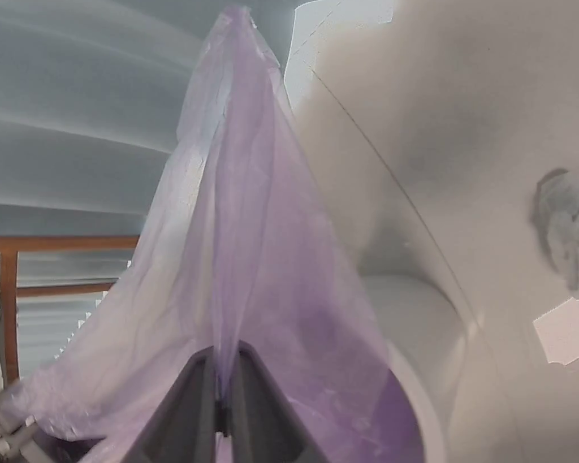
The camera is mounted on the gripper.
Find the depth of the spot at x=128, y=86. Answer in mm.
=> 342mm, roughly.
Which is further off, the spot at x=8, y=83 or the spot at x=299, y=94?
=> The spot at x=299, y=94 is the more distant one.
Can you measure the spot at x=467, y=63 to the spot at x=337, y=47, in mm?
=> Somewhere around 198mm.
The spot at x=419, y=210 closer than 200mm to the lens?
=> no
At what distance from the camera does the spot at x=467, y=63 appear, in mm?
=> That's 296mm.
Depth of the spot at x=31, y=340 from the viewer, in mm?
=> I'd say 1052mm.
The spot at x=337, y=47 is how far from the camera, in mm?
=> The depth is 407mm.
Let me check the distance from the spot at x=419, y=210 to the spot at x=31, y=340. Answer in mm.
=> I'd say 1662mm.
